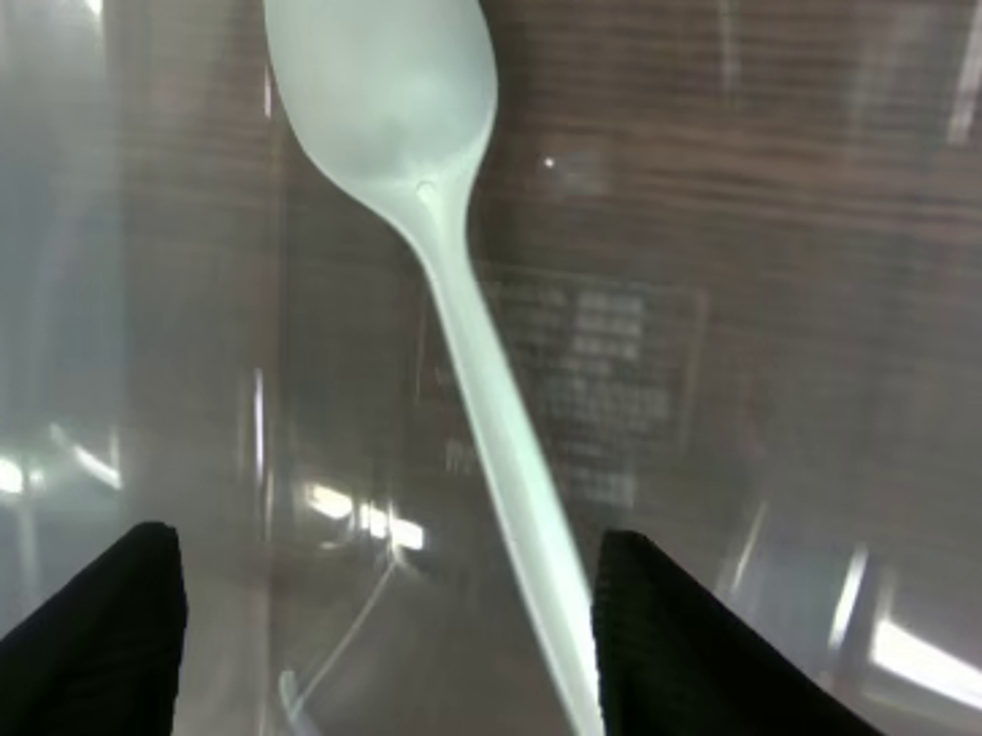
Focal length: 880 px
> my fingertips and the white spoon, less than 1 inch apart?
no
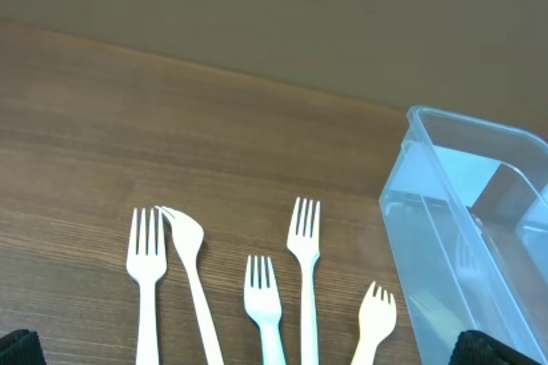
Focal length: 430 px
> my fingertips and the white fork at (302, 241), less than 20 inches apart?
yes
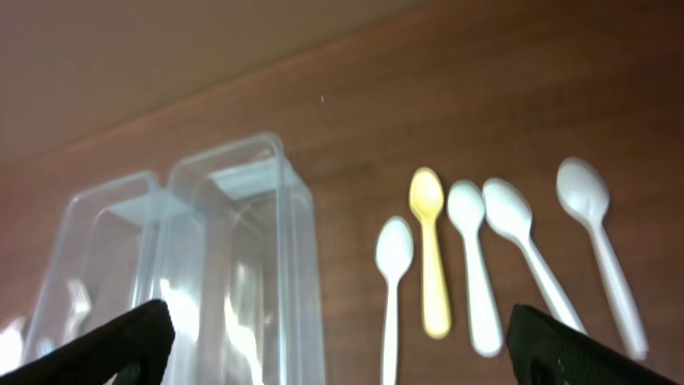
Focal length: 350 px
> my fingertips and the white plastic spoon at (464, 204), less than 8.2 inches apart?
no
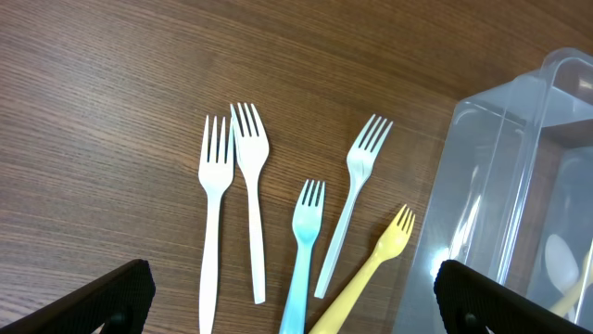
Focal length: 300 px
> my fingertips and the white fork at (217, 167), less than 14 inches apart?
yes
